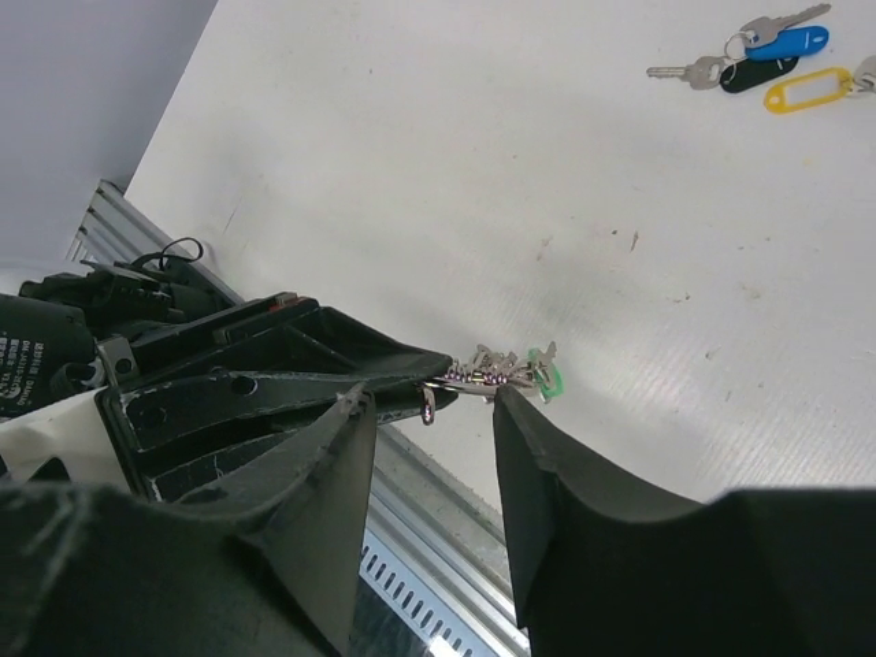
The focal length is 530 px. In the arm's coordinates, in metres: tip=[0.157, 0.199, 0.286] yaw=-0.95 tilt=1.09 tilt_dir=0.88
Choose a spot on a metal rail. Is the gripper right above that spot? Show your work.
Metal rail: at (409, 513)
Going straight down, the gripper lands at: (606, 405)
Gap right in the image ≈ -0.168 m
Gap up in the image ≈ -0.090 m
Image right, in the arm's axes = (cos(yaw), sin(yaw)) = (cos(-0.95), sin(-0.95)) = (0.582, -0.813)
Image up, in the arm's axes = (-sin(yaw), cos(yaw)) = (0.813, 0.582)
Move = gap right * image right + gap up * image up = -0.168 * (0.582, -0.813) + (-0.090) * (0.813, 0.582) = (-0.171, 0.084) m
Target = tip + move = (0.157, 0.199) + (-0.171, 0.084) = (-0.014, 0.283) m
Distance to move = sqrt((-0.171)^2 + 0.084^2) = 0.191 m
Lined up (within 0.02 m)? 0.191 >= 0.02, so no
